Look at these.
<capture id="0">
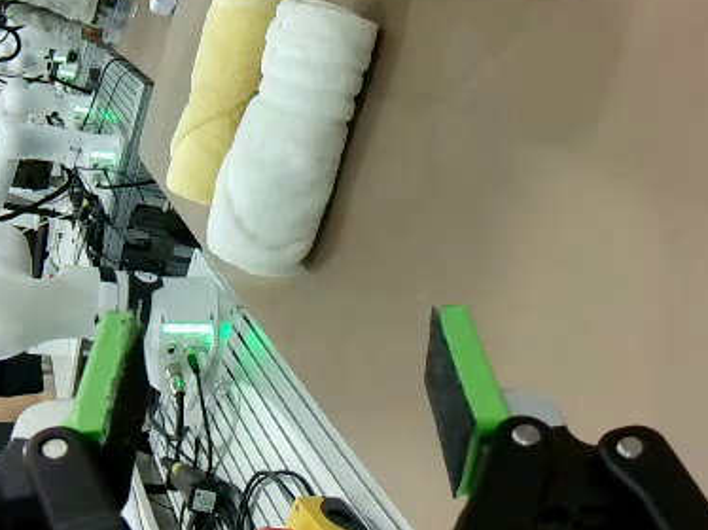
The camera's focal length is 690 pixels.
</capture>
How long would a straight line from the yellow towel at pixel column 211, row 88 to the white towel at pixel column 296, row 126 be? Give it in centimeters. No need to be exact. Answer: Just about 19 centimetres.
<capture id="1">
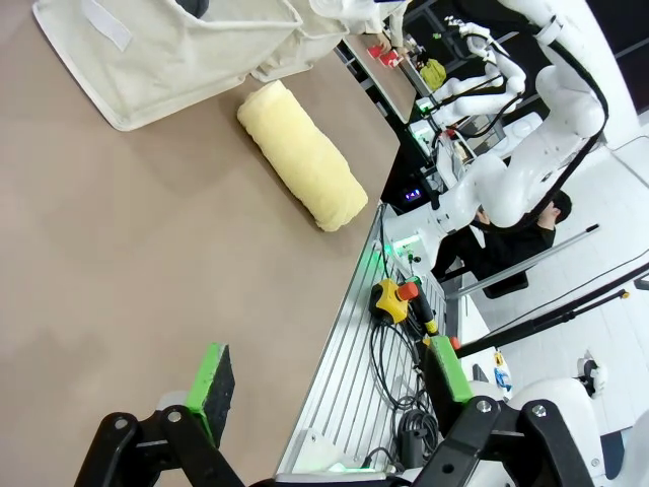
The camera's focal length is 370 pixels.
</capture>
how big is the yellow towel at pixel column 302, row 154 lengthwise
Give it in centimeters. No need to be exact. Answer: Roughly 21 centimetres at its longest.
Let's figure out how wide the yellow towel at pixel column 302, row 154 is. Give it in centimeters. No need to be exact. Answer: About 8 centimetres across.
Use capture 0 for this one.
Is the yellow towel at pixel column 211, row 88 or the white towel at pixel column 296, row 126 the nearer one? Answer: The white towel is nearer the lens.
